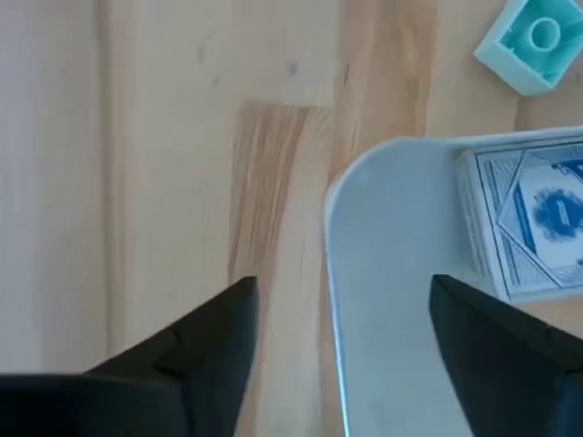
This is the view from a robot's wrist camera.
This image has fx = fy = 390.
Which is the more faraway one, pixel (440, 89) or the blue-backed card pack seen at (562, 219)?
pixel (440, 89)
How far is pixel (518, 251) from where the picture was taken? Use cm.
15.3cm
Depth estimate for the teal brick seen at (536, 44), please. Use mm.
157mm
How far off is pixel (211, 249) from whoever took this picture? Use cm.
18.5cm
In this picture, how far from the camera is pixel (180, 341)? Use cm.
6.9cm
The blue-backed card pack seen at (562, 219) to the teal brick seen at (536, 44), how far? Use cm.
7.3cm
